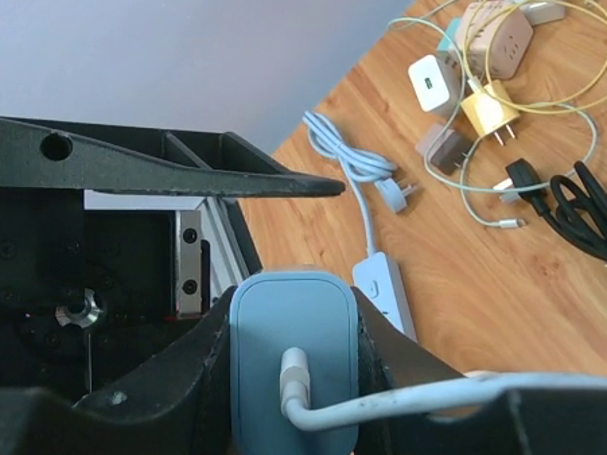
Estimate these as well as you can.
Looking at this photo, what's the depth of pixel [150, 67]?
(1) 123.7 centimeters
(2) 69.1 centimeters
(2) 69.1 centimeters
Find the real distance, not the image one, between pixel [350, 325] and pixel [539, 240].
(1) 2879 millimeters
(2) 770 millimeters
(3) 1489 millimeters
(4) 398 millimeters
(4) 398 millimeters
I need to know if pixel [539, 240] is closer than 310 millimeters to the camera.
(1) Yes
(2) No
(2) No
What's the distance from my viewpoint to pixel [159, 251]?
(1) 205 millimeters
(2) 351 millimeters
(1) 205 millimeters
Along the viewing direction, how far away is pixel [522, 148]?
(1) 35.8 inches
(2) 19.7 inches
(2) 19.7 inches
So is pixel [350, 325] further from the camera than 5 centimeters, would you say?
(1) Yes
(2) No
(1) Yes
